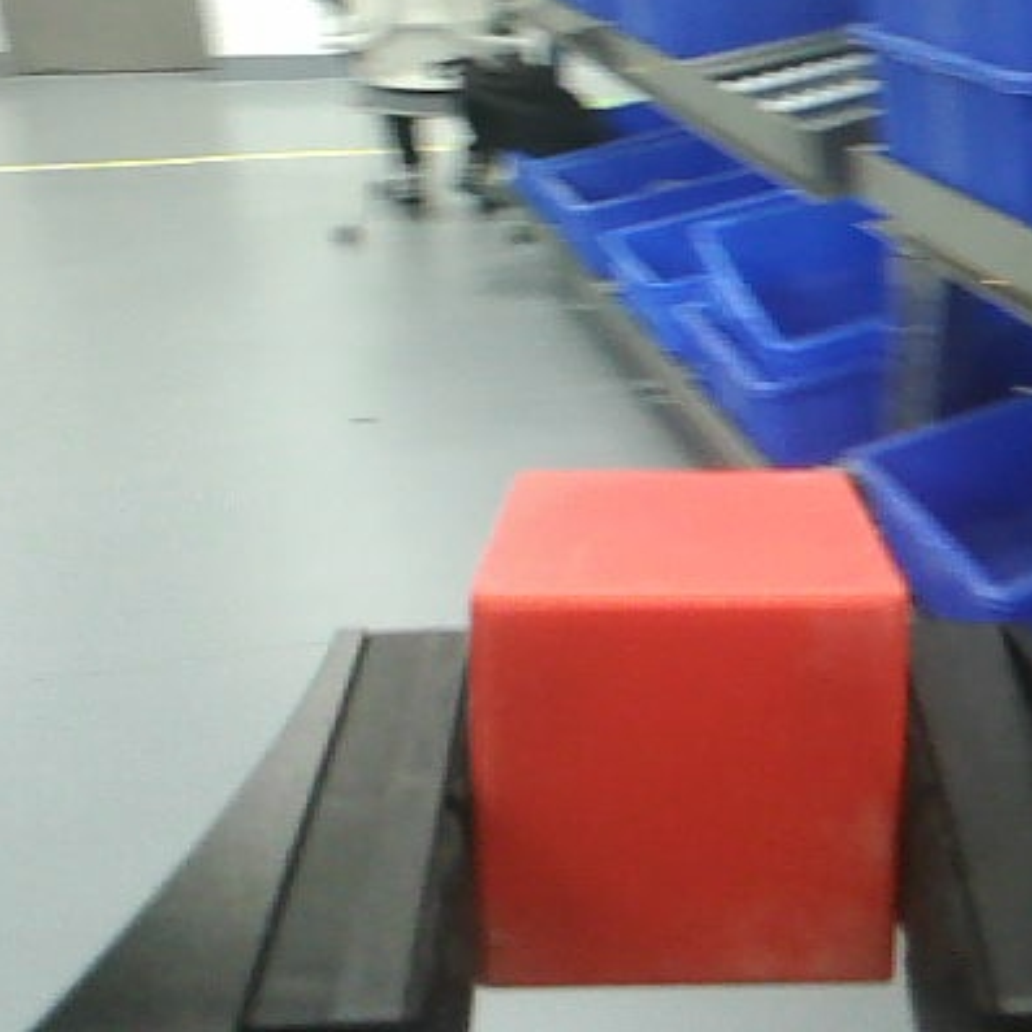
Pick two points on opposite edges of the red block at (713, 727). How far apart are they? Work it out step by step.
Actual size ≈ 3.3 cm
Opposite edges: (469, 730), (903, 726)
Apparent size = sqrt((903 - 469)^2 + (730 - 726)^2) = 434 px
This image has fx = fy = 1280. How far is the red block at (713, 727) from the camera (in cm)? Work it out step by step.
Distance = focal length * actual size / apparent size = 1280 * 3.3 / 434 = 9.7 cm
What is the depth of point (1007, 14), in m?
1.190
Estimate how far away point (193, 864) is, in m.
0.098
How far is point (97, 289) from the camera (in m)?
3.206
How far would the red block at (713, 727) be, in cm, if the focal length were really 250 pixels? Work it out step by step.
Distance = focal length * actual size / apparent size = 250 * 3.3 / 434 = 1.9 cm
